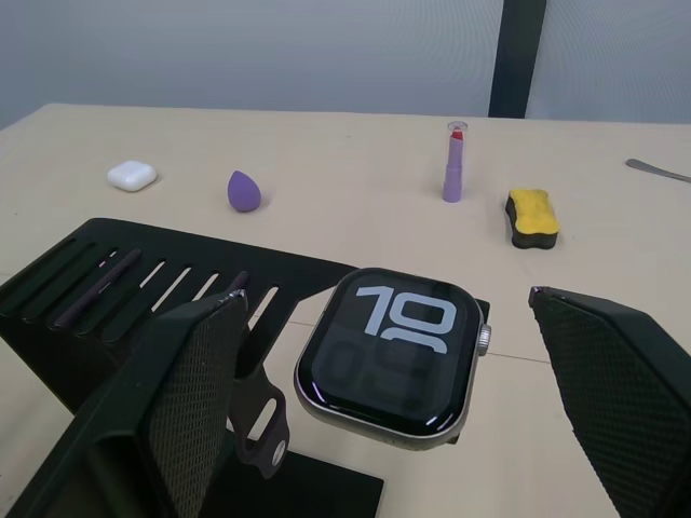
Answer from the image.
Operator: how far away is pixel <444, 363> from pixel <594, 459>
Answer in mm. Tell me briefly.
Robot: Measured in 3D, the distance from pixel <594, 459> to pixel <444, 363> is 32 mm.
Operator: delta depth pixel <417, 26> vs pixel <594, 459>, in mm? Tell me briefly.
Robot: How much farther pixel <417, 26> is than pixel <594, 459> from the camera: 576 mm.
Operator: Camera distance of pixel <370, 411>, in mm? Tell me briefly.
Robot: Pixel <370, 411> appears at a camera distance of 86 mm.
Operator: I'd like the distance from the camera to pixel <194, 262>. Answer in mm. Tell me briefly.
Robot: Pixel <194, 262> lies at roughly 130 mm from the camera.
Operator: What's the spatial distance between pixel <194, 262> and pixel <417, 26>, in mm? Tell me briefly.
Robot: Straight-line distance, pixel <194, 262> to pixel <417, 26>: 658 mm.
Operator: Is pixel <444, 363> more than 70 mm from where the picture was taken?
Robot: yes
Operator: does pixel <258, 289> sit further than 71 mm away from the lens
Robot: yes
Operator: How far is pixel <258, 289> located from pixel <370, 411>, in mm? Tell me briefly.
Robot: The real-world distance between pixel <258, 289> and pixel <370, 411> is approximately 54 mm.
